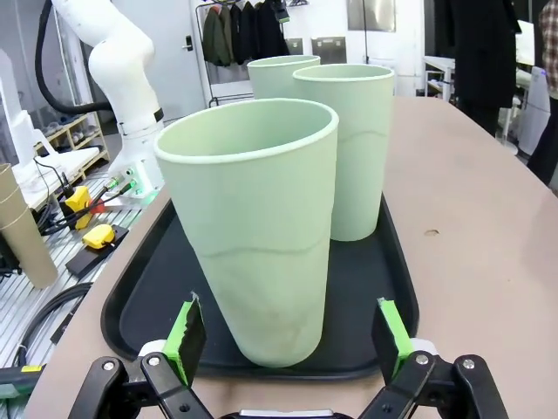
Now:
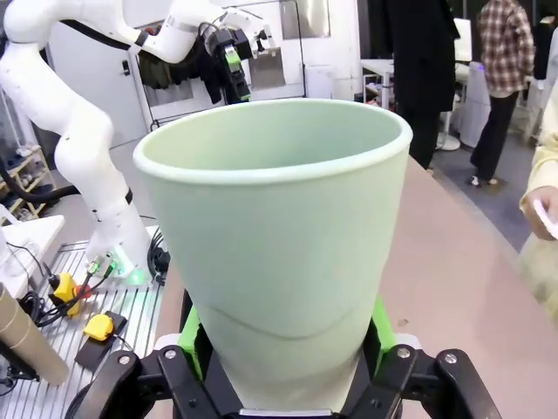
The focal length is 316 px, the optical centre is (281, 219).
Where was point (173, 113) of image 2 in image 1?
[232, 92]
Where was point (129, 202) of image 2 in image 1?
[158, 120]
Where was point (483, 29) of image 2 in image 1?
[544, 27]
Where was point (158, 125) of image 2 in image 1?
[217, 102]
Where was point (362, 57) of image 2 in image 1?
[426, 54]
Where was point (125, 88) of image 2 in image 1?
[187, 63]
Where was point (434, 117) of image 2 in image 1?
[493, 112]
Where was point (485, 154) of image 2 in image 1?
[543, 157]
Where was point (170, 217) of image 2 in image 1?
moved
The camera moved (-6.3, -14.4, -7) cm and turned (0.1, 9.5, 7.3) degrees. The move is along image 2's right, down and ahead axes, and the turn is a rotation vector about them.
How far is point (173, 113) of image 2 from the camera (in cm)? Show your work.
Same point in image 1: (232, 92)
Lens distortion: too large to triangulate
Depth ≈ 385.5 cm
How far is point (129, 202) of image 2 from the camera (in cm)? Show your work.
Same point in image 1: (158, 120)
Lens distortion: too large to triangulate
Depth ≈ 68.9 cm
